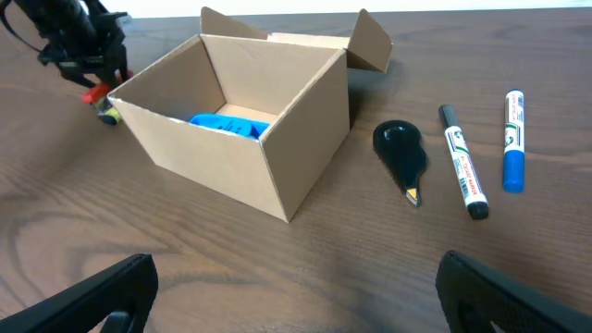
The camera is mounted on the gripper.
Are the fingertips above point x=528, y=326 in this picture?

Yes

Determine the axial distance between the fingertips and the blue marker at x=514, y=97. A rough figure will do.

Roughly 9 in

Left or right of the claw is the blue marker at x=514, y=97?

Right

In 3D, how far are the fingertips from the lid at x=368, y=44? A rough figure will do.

Roughly 10 in

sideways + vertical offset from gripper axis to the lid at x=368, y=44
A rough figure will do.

Right 3 in, up 2 in

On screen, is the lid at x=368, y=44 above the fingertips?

Yes

